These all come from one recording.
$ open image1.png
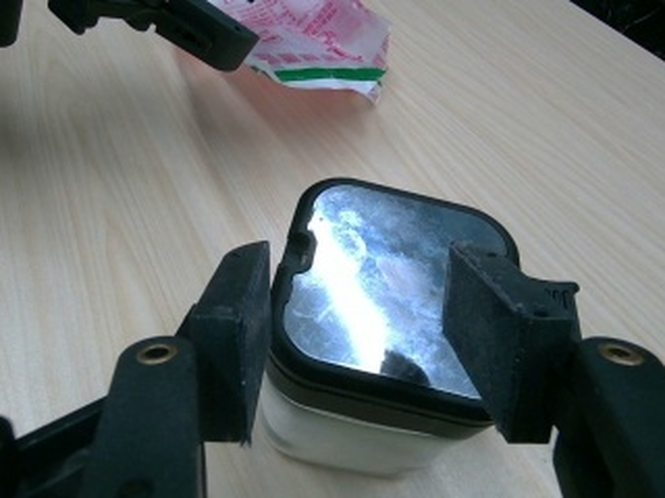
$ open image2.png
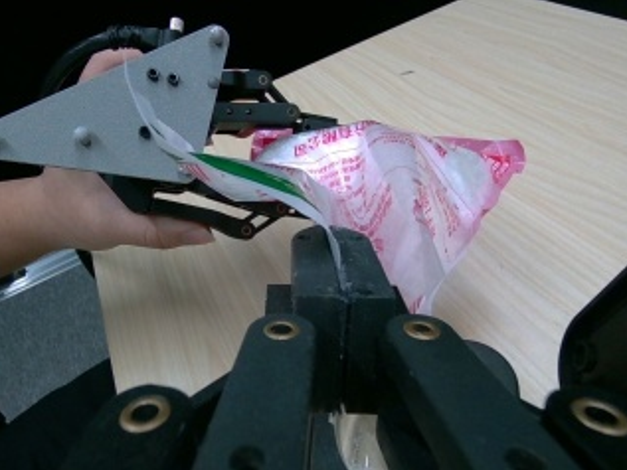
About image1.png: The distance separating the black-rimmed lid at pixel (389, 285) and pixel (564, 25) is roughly forty-six centimetres.
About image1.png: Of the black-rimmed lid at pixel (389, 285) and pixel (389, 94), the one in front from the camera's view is the black-rimmed lid at pixel (389, 285).
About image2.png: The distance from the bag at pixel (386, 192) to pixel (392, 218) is one centimetre.
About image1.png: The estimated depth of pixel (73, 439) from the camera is six centimetres.
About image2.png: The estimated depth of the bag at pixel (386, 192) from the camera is seventeen centimetres.
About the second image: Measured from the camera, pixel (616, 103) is thirty-eight centimetres away.
